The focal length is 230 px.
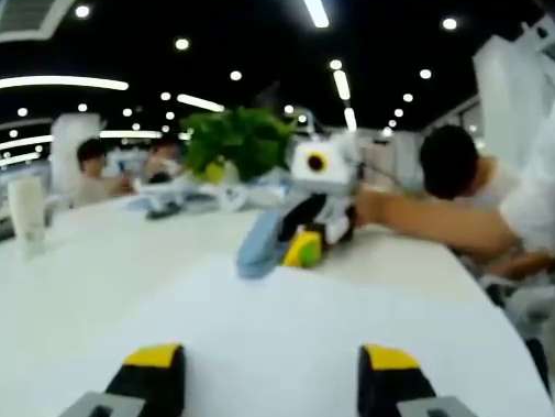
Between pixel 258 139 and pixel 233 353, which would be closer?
pixel 233 353

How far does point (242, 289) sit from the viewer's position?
187mm

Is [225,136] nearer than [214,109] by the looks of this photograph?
Yes

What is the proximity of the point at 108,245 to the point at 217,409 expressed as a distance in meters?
0.323

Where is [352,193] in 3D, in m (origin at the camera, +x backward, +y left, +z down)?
(-0.290, -0.095, -0.021)

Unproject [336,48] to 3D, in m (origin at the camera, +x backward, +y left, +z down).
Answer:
(-3.046, -0.926, -2.604)

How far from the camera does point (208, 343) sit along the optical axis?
119 mm

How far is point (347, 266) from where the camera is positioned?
23.3 cm

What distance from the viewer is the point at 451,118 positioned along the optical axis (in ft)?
13.034

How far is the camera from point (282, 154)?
0.629 meters

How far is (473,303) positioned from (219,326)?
215mm

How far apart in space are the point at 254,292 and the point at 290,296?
0.031m

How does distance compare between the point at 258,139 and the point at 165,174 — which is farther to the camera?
the point at 165,174

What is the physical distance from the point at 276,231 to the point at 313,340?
105 mm

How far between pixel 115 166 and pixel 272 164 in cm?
582.3

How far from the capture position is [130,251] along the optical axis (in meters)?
0.271

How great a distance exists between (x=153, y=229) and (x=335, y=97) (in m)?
5.446

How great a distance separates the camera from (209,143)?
0.554 m

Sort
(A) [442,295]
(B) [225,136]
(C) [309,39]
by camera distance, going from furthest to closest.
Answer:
(C) [309,39], (B) [225,136], (A) [442,295]

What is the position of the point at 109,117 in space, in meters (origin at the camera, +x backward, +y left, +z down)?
(-4.388, 4.114, -2.430)

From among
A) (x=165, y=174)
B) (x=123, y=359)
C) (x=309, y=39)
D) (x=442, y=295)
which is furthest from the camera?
(x=309, y=39)

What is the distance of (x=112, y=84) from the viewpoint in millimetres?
3095

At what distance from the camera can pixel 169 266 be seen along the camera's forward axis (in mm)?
228
